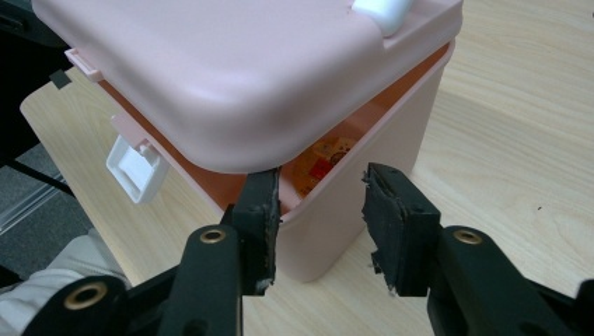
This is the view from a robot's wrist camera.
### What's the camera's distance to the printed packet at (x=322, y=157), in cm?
25.7

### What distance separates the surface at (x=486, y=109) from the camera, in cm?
28.3

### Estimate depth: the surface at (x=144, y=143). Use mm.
159

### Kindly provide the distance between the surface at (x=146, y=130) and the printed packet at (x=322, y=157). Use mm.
141

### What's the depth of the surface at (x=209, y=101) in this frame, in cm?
7.7

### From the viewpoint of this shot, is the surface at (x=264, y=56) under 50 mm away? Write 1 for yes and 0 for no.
0

